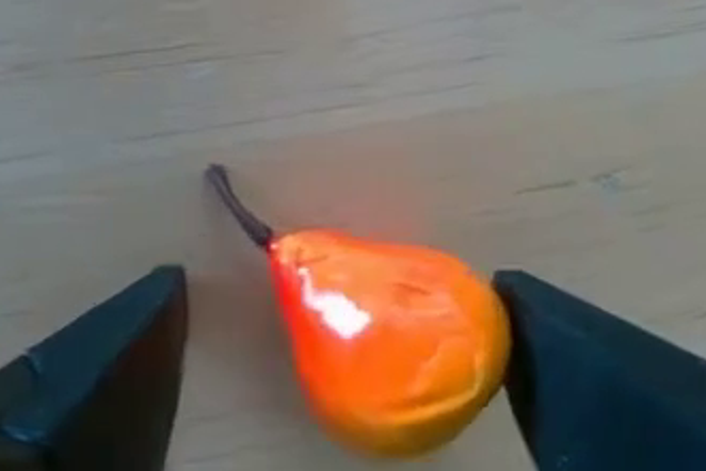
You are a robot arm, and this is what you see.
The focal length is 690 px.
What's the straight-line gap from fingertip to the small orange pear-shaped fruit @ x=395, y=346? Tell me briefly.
The small orange pear-shaped fruit @ x=395, y=346 is 0.022 m away.
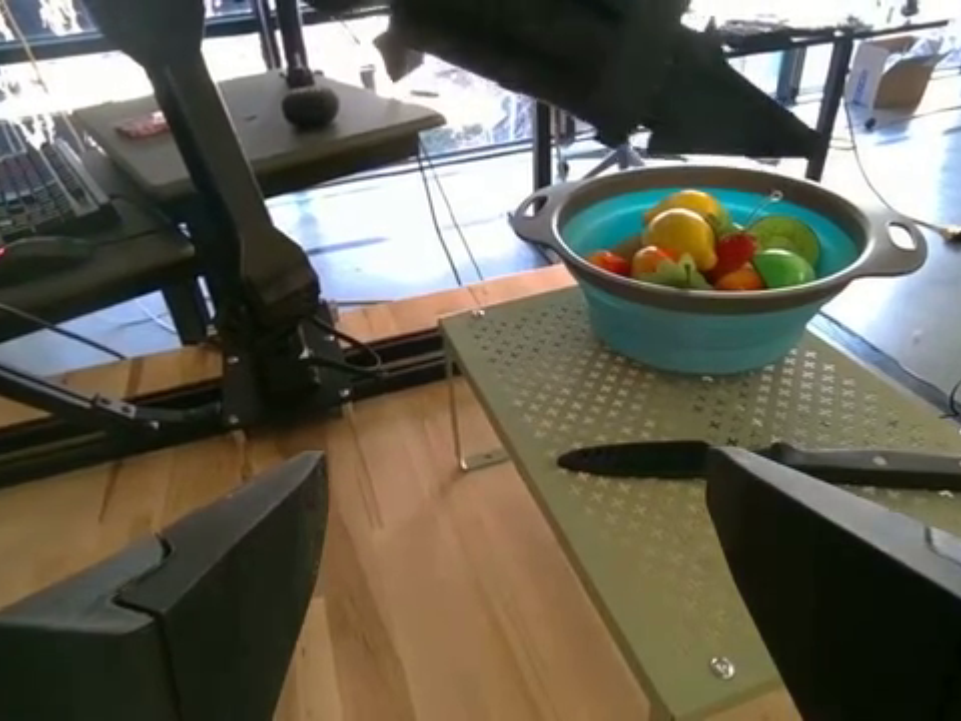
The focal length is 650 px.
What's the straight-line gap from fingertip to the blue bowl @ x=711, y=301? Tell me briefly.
The blue bowl @ x=711, y=301 is 0.260 m away.
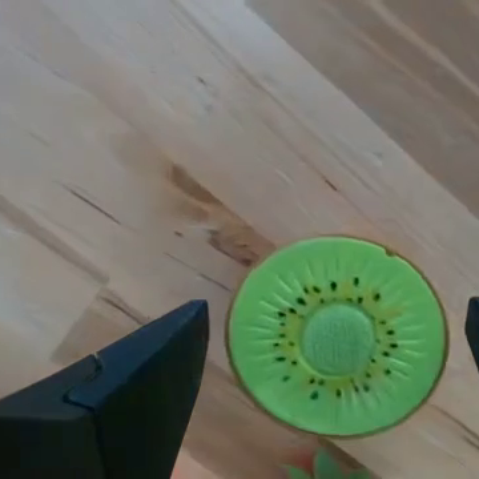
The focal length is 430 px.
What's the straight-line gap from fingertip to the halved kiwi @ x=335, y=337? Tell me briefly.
The halved kiwi @ x=335, y=337 is 0.013 m away.
